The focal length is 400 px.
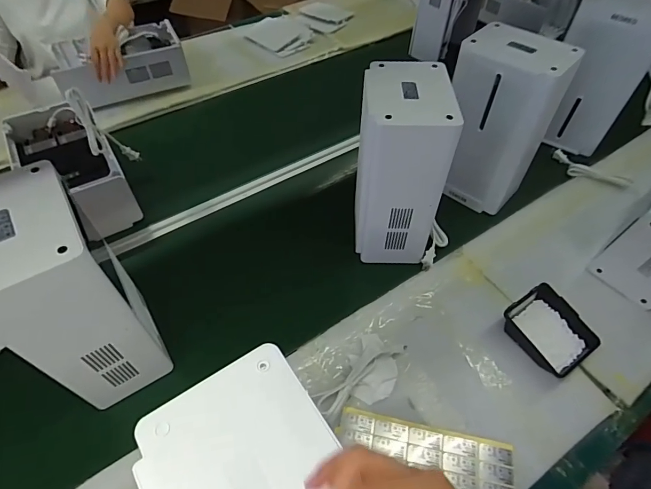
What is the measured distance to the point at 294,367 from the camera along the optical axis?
0.710m

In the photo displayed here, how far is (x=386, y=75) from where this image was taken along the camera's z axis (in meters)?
0.692

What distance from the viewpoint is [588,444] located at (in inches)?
26.22

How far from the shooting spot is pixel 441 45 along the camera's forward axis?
130.6cm

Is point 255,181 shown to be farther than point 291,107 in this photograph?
No

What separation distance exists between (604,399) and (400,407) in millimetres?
353

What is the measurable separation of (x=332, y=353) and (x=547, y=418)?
0.378 metres

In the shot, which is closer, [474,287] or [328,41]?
[474,287]

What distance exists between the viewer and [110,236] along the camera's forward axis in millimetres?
881

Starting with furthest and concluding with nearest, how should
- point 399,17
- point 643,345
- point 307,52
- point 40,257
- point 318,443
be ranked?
1. point 399,17
2. point 307,52
3. point 643,345
4. point 40,257
5. point 318,443

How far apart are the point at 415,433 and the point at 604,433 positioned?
33.2 centimetres

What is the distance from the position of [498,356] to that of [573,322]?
0.502 feet

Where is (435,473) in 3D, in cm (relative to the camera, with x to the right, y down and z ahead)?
(5.9, 12.4, 21.8)

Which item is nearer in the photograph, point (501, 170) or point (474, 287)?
point (474, 287)

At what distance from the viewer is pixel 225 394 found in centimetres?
34.7

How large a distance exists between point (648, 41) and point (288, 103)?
2.879ft

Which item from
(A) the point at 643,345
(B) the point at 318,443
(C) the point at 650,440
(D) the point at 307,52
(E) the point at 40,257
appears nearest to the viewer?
(B) the point at 318,443

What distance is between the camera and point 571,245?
89.6 cm

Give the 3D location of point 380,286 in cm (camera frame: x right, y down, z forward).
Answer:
(12.5, 9.6, 91.2)

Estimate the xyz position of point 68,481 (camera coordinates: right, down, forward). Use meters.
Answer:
(-0.431, 0.396, 0.675)

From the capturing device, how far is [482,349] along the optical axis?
0.743 m

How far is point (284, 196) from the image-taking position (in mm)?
970

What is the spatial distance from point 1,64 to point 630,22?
160.7cm
